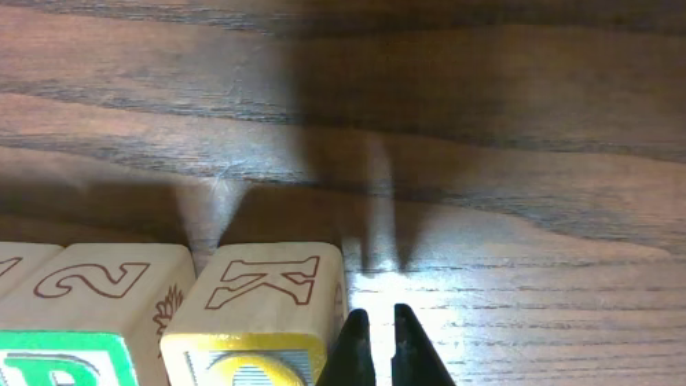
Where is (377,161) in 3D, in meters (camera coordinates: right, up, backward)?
(0.008, 0.007, -0.096)

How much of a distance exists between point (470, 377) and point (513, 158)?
0.06 metres

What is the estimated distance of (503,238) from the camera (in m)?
0.10

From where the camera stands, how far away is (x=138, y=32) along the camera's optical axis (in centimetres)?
8.9

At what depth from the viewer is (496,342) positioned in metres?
0.11

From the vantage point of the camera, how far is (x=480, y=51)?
3.33 inches

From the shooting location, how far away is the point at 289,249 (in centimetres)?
10.3

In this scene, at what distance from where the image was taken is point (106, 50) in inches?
3.59

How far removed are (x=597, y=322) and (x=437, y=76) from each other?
74 millimetres

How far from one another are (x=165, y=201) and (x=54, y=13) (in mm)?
43

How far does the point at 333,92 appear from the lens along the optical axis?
0.297 feet

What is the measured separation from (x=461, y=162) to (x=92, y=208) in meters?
0.09

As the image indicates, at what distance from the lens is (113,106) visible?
0.10 metres

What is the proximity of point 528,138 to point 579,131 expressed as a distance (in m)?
0.01

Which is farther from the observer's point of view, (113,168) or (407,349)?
(113,168)

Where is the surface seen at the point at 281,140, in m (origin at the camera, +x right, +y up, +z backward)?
(-0.013, 0.011, -0.096)

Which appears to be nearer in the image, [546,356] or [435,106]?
[435,106]

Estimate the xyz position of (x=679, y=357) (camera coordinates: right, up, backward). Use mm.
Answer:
(87, -43, -110)

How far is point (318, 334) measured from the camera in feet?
0.27

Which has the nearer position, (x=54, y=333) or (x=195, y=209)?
(x=54, y=333)

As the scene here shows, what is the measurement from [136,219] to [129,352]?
0.110 feet
